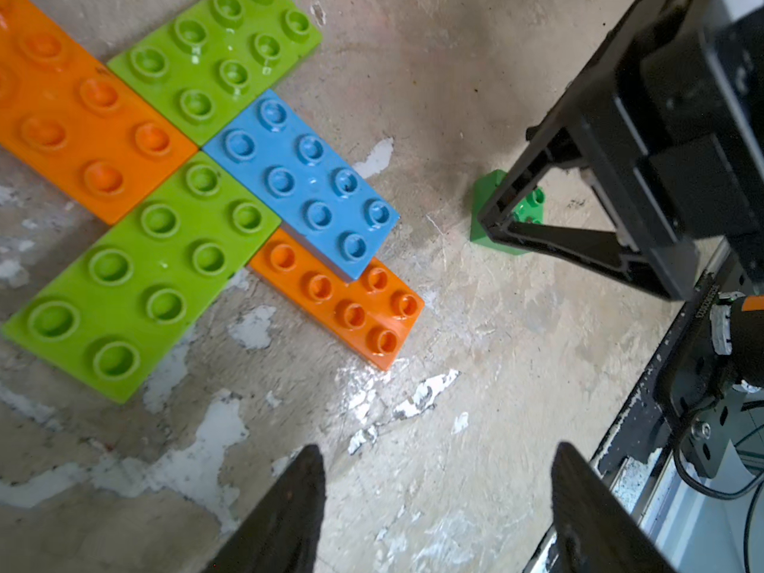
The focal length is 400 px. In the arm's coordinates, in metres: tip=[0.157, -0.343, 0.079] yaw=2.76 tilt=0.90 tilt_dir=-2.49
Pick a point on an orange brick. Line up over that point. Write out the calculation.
Orange brick: pixel (46, 92)
Where the gripper would land: (341, 427)
Gap right in the image ≈ -0.096 m
Gap up in the image ≈ 0.089 m
Image right, in the arm's axes = (cos(yaw), sin(yaw)) = (cos(2.76), sin(2.76)) = (-0.928, 0.372)
Image up, in the arm's axes = (-sin(yaw), cos(yaw)) = (-0.372, -0.928)
Move = gap right × image right + gap up × image up = -0.096 × (-0.928, 0.372) + 0.089 × (-0.372, -0.928) = (0.056, -0.118) m
New position = tip + move = (0.157, -0.343) + (0.056, -0.118) = (0.213, -0.461) m
Length of the move = √(0.056² + (-0.118)²) = 0.131 m
Lined up before the move (within 0.02 m)? 0.131 ≥ 0.02, so no
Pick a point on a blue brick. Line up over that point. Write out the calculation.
Blue brick: pixel (267, 149)
Where the gripper would land: (341, 427)
Gap right in the image ≈ -0.040 m
Gap up in the image ≈ 0.089 m
Image right, in the arm's axes = (cos(yaw), sin(yaw)) = (cos(2.76), sin(2.76)) = (-0.928, 0.372)
Image up, in the arm's axes = (-sin(yaw), cos(yaw)) = (-0.372, -0.928)
Move = gap right × image right + gap up × image up = -0.040 × (-0.928, 0.372) + 0.089 × (-0.372, -0.928) = (0.004, -0.097) m
New position = tip + move = (0.157, -0.343) + (0.004, -0.097) = (0.161, -0.440) m
Length of the move = √(0.004² + (-0.097)²) = 0.097 m
Lined up before the move (within 0.02 m)? 0.097 ≥ 0.02, so no
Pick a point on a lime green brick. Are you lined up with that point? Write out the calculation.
Lime green brick: pixel (117, 310)
Where the gripper would land: (341, 427)
Gap right in the image ≈ -0.072 m
Gap up in the image ≈ 0.036 m
Image right, in the arm's axes = (cos(yaw), sin(yaw)) = (cos(2.76), sin(2.76)) = (-0.928, 0.372)
Image up, in the arm's axes = (-sin(yaw), cos(yaw)) = (-0.372, -0.928)
Move = gap right × image right + gap up × image up = -0.072 × (-0.928, 0.372) + 0.036 × (-0.372, -0.928) = (0.053, -0.060) m
New position = tip + move = (0.157, -0.343) + (0.053, -0.060) = (0.210, -0.403) m
Length of the move = √(0.053² + (-0.060)²) = 0.080 m
Lined up (within 0.02 m)? 0.080 ≥ 0.02, so no
